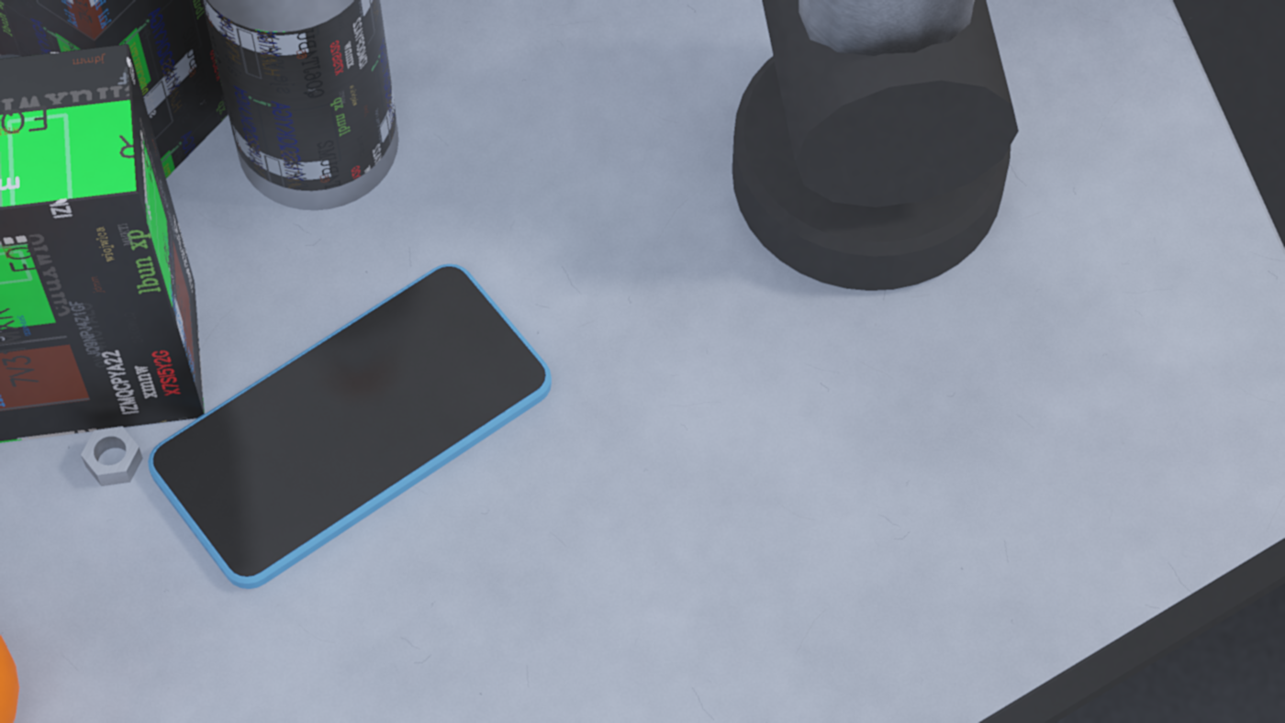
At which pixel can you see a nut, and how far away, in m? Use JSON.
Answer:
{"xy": [108, 442], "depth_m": 1.096}

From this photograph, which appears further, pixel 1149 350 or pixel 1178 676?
pixel 1149 350

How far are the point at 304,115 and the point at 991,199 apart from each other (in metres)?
0.270

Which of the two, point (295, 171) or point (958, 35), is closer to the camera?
point (958, 35)

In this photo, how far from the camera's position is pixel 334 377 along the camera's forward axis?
110.6 centimetres

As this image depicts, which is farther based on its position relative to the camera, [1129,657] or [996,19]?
[996,19]

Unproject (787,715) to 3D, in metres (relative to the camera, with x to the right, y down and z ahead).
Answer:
(0.053, 0.130, 1.048)

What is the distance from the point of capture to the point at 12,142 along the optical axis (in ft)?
3.183

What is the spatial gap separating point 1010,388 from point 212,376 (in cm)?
31.2

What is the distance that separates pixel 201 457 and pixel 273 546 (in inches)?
1.89

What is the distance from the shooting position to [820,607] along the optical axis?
1069 mm

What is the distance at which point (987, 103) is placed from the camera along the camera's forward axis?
3.404ft

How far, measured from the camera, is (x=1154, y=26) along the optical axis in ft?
3.921

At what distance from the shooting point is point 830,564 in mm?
1077

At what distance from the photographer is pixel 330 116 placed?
3.596ft

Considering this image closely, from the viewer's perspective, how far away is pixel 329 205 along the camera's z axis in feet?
3.774

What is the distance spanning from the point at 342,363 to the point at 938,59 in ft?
0.862

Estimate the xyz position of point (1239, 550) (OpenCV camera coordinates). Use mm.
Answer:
(226, 72, 1080)
